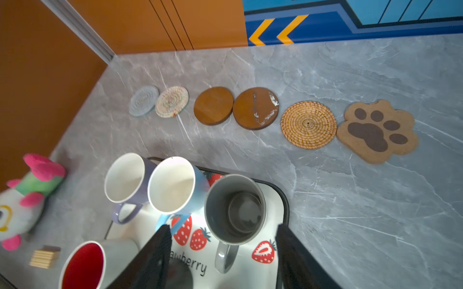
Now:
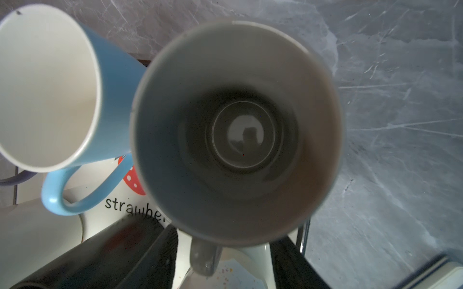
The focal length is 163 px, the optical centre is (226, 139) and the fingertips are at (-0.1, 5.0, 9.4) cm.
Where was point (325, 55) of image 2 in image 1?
[290, 174]
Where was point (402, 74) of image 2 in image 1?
[330, 188]
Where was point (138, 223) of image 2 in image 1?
[174, 265]
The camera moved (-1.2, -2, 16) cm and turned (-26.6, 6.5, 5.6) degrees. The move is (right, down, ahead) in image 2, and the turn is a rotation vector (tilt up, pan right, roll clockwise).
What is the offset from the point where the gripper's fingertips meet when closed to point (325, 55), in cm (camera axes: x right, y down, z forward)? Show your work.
In image 1: (290, 174)
Lens distortion: small
Without the rotation = (290, 174) rotated by (26.6, -6.5, -5.6) degrees = (269, 92)
Parallax in x = 269 − 325 = -56 px
Pixels from centre = 269 − 226 = 43 px
Depth = (focal length × move right − pixels from centre × move ahead) / parallax = (163 × (-1.2) − 43 × 16) / (-56) = (-195.6 − 688) / (-56) = -883.6 / (-56) = 15.8 cm
Right of the camera ≈ 9.7 cm
Down from the camera ≈ -7.7 cm
From the fingertips = (right, down, depth) − fingertips = (9.7, -7.7, 15.8) − (-0.1, 5.0, 9.4) = (9.8, -12.7, 6.4) cm
Is that point where the fingertips would close? no
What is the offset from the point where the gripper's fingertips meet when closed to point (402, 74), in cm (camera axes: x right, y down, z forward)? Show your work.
In image 1: (330, 188)
Lens distortion: small
Without the rotation = (330, 188) rotated by (26.6, -6.5, -5.6) degrees = (305, 101)
Parallax in x = 305 − 402 = -97 px
Pixels from centre = 305 − 226 = 79 px
Depth = (focal length × move right − pixels from centre × move ahead) / parallax = (163 × (-1.2) − 79 × 16) / (-97) = (-195.6 − 1264) / (-97) = -1459.6 / (-97) = 15.0 cm
Right of the camera ≈ 16.3 cm
Down from the camera ≈ -5.7 cm
From the fingertips = (right, down, depth) − fingertips = (16.3, -5.7, 15.0) − (-0.1, 5.0, 9.4) = (16.4, -10.7, 5.6) cm
Is that point where the fingertips would close? no
